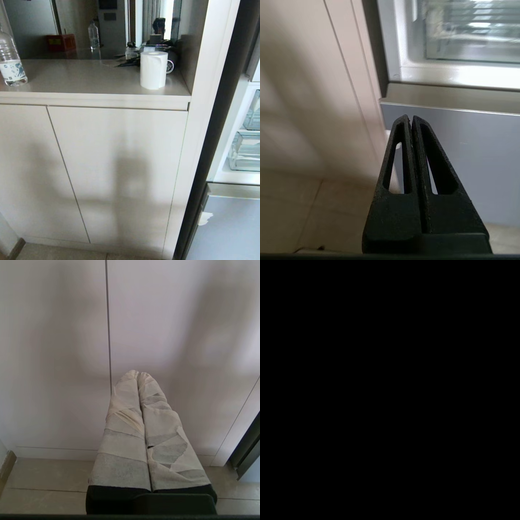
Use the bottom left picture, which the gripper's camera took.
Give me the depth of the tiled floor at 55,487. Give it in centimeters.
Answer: 101.3 cm
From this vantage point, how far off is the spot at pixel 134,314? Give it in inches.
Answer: 23.2 in
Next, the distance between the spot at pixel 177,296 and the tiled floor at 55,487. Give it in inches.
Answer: 35.3 in
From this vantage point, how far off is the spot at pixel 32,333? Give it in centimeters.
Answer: 61.7 cm
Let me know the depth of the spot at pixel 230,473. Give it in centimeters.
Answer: 111.5 cm
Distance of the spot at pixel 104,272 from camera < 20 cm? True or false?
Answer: False
